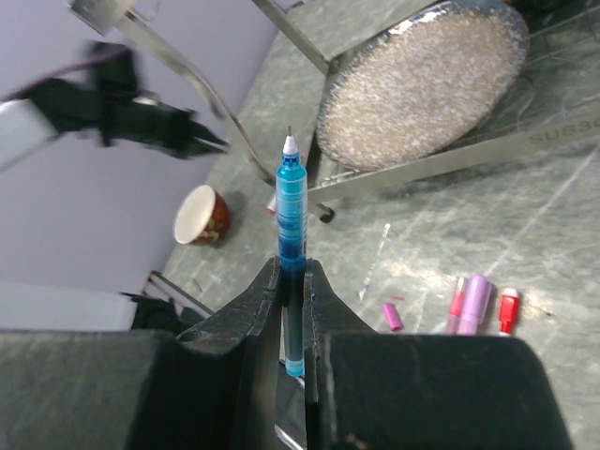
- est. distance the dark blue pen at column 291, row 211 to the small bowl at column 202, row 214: 61 cm
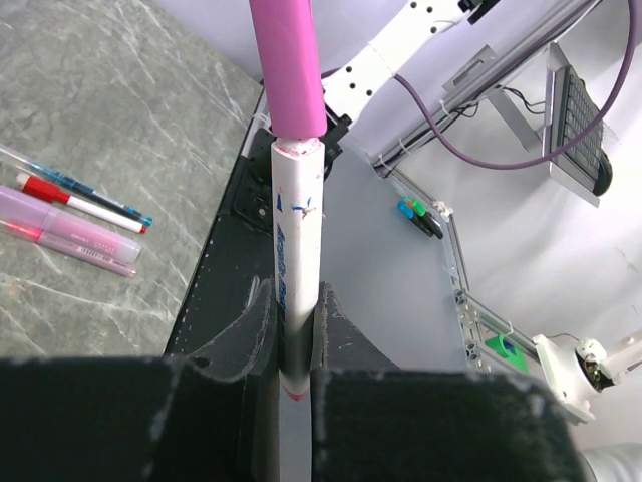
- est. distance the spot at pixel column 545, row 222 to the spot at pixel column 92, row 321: 114 cm
